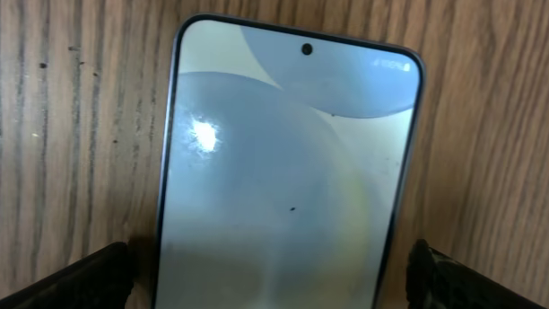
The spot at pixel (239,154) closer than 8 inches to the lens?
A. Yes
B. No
A. Yes
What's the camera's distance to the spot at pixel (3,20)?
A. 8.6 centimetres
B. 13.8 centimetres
A. 8.6 centimetres
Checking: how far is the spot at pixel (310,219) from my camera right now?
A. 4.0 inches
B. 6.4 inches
A. 4.0 inches
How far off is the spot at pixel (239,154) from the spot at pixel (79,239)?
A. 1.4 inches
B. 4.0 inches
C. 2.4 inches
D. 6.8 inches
C. 2.4 inches
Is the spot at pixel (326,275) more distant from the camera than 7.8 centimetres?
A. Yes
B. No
A. Yes
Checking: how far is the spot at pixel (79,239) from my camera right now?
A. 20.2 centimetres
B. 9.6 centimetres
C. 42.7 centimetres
B. 9.6 centimetres
